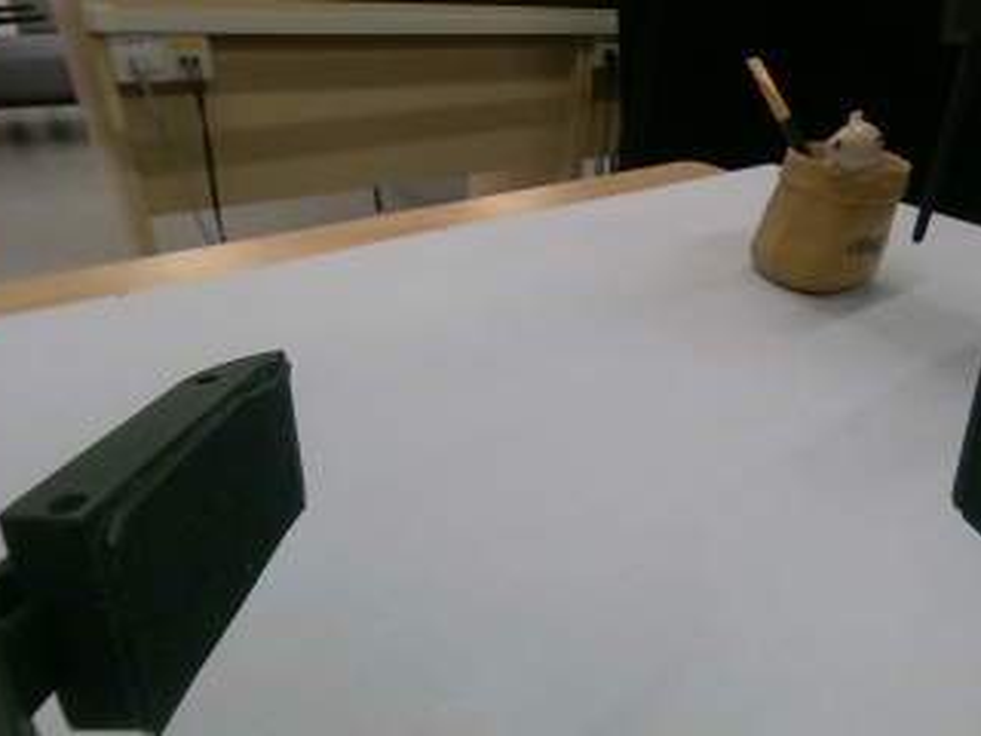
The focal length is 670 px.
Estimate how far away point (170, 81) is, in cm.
130.0
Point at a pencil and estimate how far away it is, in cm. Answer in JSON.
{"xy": [777, 102], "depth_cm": 40.5}
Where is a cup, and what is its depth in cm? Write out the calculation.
Position in the image: (832, 207)
Endpoints: (771, 197), (887, 236)
Size in pixels = √((887 − 771)² + (236 − 197)²) = 122 px
True size ≈ 7.4 cm
Depth = focal length × true size / size in pixels = 670 × 7.4 / 122 = 40.6 cm
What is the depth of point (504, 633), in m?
0.195
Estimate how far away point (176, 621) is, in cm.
6.6
